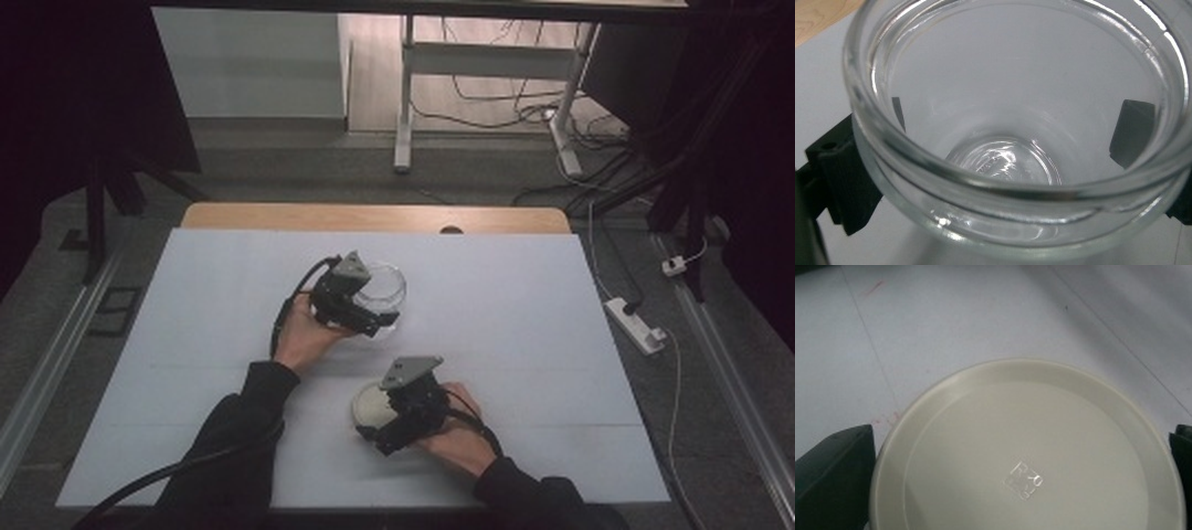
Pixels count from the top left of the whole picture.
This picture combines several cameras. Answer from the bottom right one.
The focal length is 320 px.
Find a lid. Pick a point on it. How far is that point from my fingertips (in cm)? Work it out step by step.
Where the fingertips would meet: at (1017, 438), depth ≈ 11.2 cm
Lid: at (1027, 486), depth ≈ 8.2 cm
Forward = object depth - fingertip depth = 8.2 - 11.2 = -3.0 cm
Right of the fingertips ≈ 0.0 cm
Down from the fingertips ≈ 1.1 cm
Total distance = √(forward² + right² + down²) = √((-3.0)² + 0.0² + 1.1²) = 3.2 cm
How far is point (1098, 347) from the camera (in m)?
0.13
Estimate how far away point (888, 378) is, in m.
0.12
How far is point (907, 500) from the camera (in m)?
0.08
